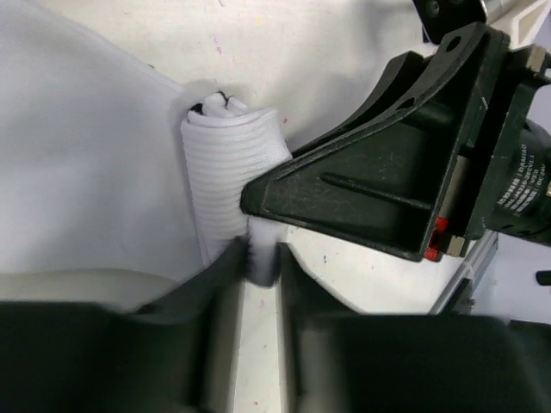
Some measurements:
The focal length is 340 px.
From the camera's viewpoint, the farther of the spot at (331,296) and the spot at (477,380) is the spot at (331,296).
From the camera's viewpoint, the farther of the spot at (162,200) and the spot at (442,302) is the spot at (442,302).
From the camera's viewpoint, the farther of the spot at (208,340) and the spot at (50,253) is the spot at (50,253).
The direct distance between the spot at (442,302) and the spot at (50,253) works out to 46.2 cm.
From where the picture was taken, the spot at (524,281) is about 65.8 cm away.
